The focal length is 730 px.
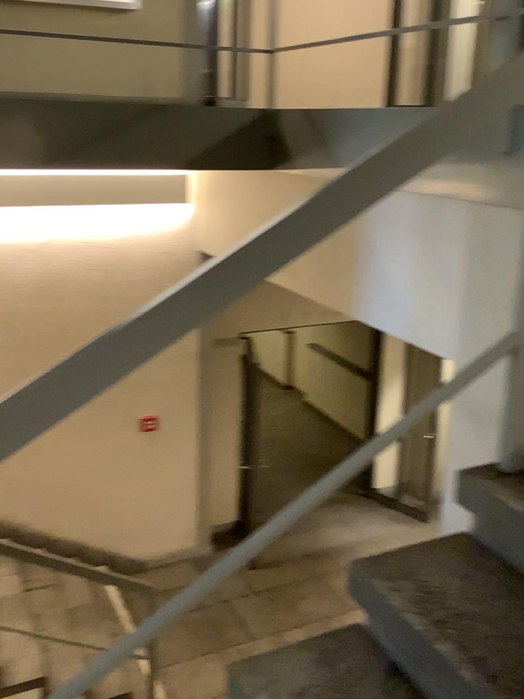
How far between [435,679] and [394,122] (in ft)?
7.88

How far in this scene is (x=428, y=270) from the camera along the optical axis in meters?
3.46

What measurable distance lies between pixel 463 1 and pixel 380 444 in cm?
197

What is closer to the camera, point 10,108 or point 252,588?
point 252,588

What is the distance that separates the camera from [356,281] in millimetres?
4256

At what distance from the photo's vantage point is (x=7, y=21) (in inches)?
141

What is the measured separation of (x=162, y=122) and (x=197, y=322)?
313 cm

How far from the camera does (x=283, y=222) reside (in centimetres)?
131

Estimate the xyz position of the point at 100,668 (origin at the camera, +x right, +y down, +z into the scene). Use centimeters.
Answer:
(-30, 59, 141)

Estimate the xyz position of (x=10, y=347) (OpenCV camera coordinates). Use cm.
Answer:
(-41, 0, 120)

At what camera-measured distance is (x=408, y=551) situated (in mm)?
1680

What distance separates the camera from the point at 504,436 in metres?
2.79

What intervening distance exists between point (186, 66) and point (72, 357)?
3347mm

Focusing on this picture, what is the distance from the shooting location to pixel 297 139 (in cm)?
396

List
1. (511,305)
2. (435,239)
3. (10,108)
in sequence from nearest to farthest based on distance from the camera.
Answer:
(511,305) < (435,239) < (10,108)

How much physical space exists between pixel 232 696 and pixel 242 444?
65 centimetres

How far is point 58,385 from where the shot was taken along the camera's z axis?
3.90 ft

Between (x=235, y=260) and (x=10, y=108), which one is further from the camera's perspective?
(x=10, y=108)

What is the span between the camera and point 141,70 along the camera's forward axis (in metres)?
3.98

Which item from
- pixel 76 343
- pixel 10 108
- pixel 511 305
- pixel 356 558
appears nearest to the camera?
pixel 76 343

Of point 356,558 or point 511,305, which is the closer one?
point 356,558

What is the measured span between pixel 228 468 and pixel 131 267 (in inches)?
16.5

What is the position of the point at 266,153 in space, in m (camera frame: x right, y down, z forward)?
(0.03, -1.14, 4.20)
